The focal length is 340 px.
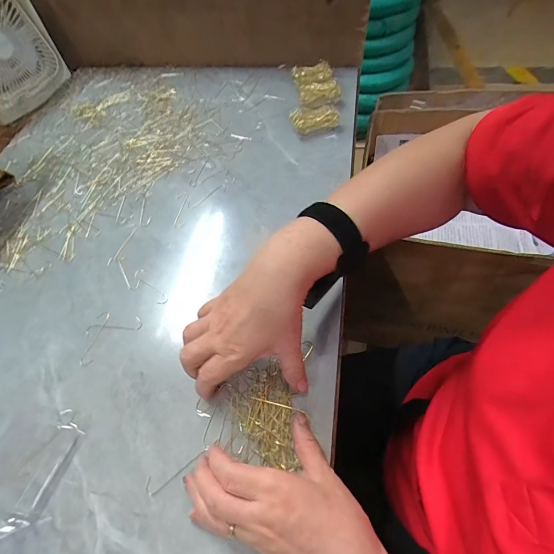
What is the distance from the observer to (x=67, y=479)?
0.30 m

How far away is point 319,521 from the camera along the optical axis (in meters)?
0.23

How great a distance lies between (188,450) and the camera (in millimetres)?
308

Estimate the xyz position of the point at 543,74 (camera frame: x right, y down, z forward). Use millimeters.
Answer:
(1507, -1145, 1904)

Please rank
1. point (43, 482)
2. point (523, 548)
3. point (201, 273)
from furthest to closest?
point (201, 273)
point (43, 482)
point (523, 548)

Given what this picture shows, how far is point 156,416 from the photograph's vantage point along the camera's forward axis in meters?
0.33

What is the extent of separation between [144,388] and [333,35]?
711mm

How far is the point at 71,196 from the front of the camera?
20.43 inches

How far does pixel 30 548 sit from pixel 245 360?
0.24m

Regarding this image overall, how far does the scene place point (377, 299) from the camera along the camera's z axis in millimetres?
708

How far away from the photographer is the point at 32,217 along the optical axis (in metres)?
0.50

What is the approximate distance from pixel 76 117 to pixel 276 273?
61.6 centimetres

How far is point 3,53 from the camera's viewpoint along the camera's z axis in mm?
654

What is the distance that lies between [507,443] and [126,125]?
2.299 feet

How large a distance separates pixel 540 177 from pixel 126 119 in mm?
654

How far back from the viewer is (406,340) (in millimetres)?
832

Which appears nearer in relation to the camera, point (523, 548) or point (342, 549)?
point (523, 548)

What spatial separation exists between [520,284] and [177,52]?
2.673 feet

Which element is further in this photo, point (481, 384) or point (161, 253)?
point (161, 253)

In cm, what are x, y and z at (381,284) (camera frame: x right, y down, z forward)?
(20.3, 1.4, 65.4)

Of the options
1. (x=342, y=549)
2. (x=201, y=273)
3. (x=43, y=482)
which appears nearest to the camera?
(x=342, y=549)

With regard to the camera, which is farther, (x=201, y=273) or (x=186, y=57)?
(x=186, y=57)

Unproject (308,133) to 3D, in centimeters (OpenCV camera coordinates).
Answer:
(5.1, -23.6, 55.3)
